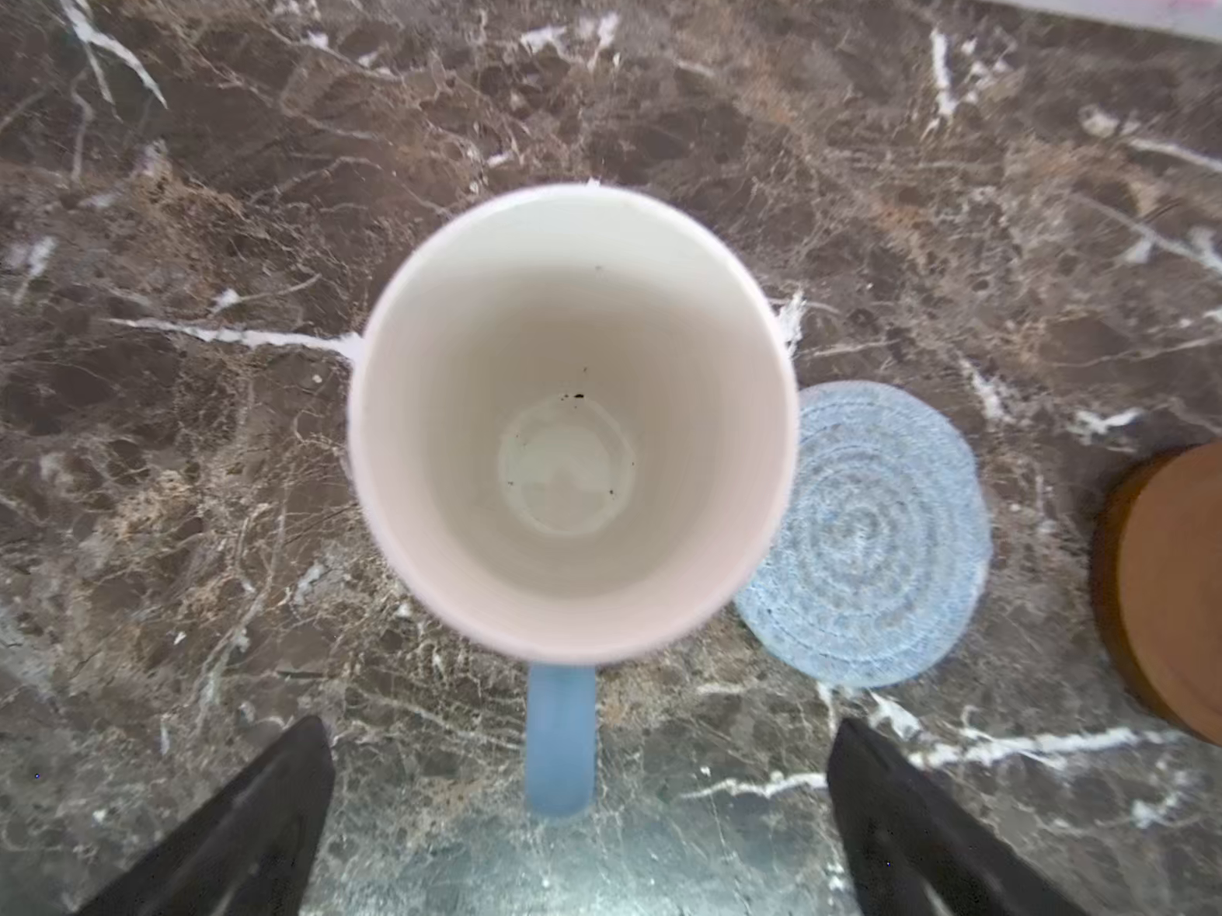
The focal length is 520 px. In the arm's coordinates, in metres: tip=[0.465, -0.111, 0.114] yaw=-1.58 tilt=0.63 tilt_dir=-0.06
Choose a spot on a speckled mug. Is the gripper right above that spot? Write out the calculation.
Speckled mug: at (572, 416)
Spot straight below the gripper: (570, 741)
Error right in the image ≈ 0.004 m
Error up in the image ≈ 0.079 m
Image right, in the arm's axes = (cos(yaw), sin(yaw)) = (cos(-1.58), sin(-1.58)) = (-0.009, -1.000)
Image up, in the arm's axes = (-sin(yaw), cos(yaw)) = (1.000, -0.009)
Move = error right · image right + error up · image up = 0.004 · (-0.009, -1.000) + 0.079 · (1.000, -0.009) = (0.079, -0.005) m
Goal = tip + move = (0.465, -0.111) + (0.079, -0.005) = (0.544, -0.116) m
Distance to move = √(0.079² + (-0.005)²) = 0.079 m
Lined up (within 0.02 m)? 0.079 ≥ 0.02, so no
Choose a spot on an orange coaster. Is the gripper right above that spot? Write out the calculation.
Orange coaster: at (1172, 574)
Spot straight below the gripper: (570, 741)
Error right in the image ≈ 0.230 m
Error up in the image ≈ 0.023 m
Image right, in the arm's axes = (cos(yaw), sin(yaw)) = (cos(-1.58), sin(-1.58)) = (-0.009, -1.000)
Image up, in the arm's axes = (-sin(yaw), cos(yaw)) = (1.000, -0.009)
Move = error right · image right + error up · image up = 0.230 · (-0.009, -1.000) + 0.023 · (1.000, -0.009) = (0.021, -0.230) m
Goal = tip + move = (0.465, -0.111) + (0.021, -0.230) = (0.486, -0.341) m
Distance to move = √(0.021² + (-0.230)²) = 0.231 m
Lined up (within 0.02 m)? 0.231 ≥ 0.02, so no
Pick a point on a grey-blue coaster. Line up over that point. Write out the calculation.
Grey-blue coaster: at (856, 600)
Spot straight below the gripper: (570, 741)
Error right in the image ≈ 0.111 m
Error up in the image ≈ 0.014 m
Image right, in the arm's axes = (cos(yaw), sin(yaw)) = (cos(-1.58), sin(-1.58)) = (-0.009, -1.000)
Image up, in the arm's axes = (-sin(yaw), cos(yaw)) = (1.000, -0.009)
Move = error right · image right + error up · image up = 0.111 · (-0.009, -1.000) + 0.014 · (1.000, -0.009) = (0.013, -0.111) m
Goal = tip + move = (0.465, -0.111) + (0.013, -0.111) = (0.478, -0.222) m
Distance to move = √(0.013² + (-0.111)²) = 0.112 m
Lined up before the move (within 0.02 m)? 0.112 ≥ 0.02, so no
